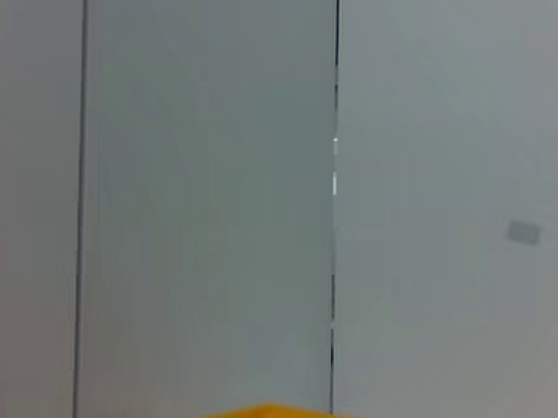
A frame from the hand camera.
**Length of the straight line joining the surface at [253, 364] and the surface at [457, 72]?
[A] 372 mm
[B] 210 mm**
[A]

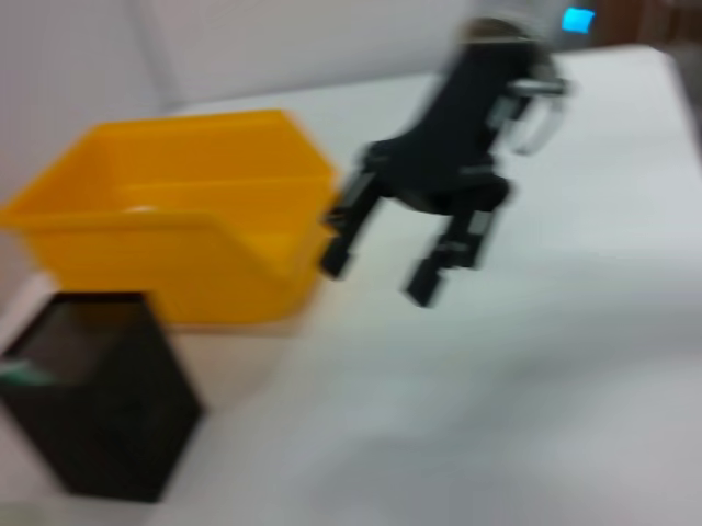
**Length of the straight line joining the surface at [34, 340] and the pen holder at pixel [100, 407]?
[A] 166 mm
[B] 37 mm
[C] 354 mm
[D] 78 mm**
[D]

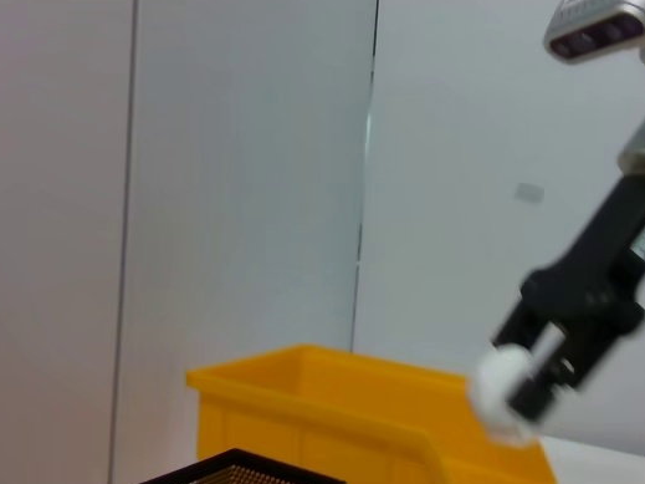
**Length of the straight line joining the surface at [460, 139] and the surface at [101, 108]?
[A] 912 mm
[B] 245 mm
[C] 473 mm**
[C]

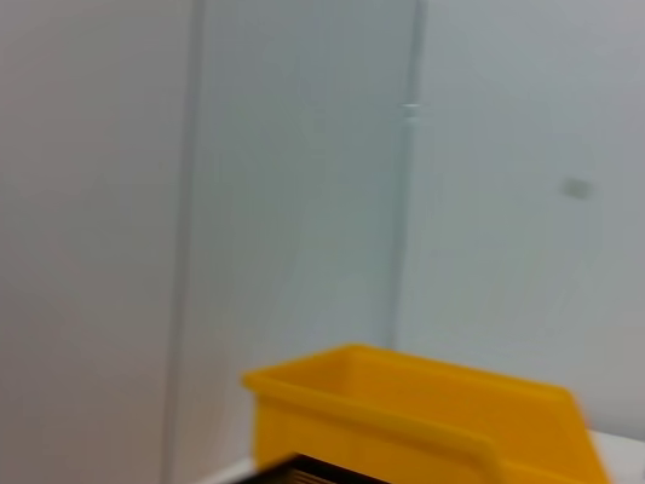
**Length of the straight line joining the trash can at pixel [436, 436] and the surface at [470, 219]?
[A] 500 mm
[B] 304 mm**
[A]

